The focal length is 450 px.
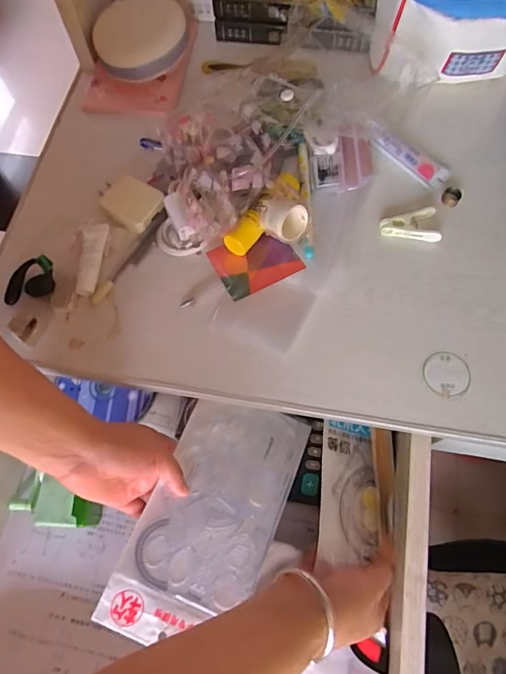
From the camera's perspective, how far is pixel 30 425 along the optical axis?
1.130 feet

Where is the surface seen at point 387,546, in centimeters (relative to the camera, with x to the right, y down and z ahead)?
(12.4, 19.5, 41.7)

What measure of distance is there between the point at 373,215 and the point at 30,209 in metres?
0.35

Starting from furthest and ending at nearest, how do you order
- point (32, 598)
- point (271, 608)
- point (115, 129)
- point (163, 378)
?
point (115, 129)
point (32, 598)
point (163, 378)
point (271, 608)

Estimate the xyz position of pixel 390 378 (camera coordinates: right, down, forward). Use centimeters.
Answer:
(12.2, 3.7, 39.9)

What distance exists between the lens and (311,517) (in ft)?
1.57

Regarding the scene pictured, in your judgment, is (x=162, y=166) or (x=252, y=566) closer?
(x=252, y=566)

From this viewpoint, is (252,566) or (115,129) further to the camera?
(115,129)

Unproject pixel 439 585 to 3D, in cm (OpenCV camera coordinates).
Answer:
(25.9, 34.6, 62.7)

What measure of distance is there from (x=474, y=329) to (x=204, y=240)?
266 mm

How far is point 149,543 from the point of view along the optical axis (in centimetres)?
40.4

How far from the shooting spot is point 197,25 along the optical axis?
0.57 meters

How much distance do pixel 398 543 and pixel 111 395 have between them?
33.0 cm

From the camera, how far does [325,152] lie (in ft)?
1.47

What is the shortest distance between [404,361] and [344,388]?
0.06 m

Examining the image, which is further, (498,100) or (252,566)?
(498,100)

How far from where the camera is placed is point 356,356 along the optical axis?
1.333ft

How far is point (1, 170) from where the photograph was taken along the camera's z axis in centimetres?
161.0

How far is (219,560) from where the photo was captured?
0.41 m

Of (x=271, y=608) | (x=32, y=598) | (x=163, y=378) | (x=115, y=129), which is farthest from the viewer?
(x=115, y=129)

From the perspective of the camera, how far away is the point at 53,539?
48.5 cm

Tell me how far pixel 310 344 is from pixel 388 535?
0.20 m

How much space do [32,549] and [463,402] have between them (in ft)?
1.50
